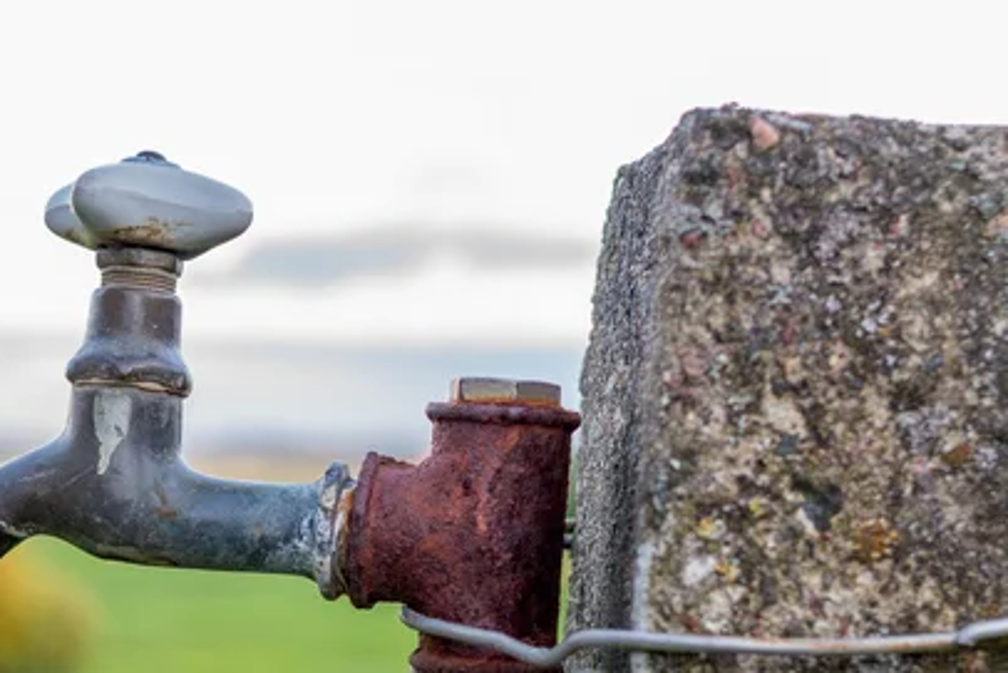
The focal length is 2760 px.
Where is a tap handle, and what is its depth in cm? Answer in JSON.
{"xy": [147, 209], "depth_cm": 58.9}
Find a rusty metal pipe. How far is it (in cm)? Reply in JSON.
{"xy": [470, 527], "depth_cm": 57.9}
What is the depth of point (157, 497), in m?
0.603
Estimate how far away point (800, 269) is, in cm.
55.1
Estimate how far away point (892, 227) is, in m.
0.550
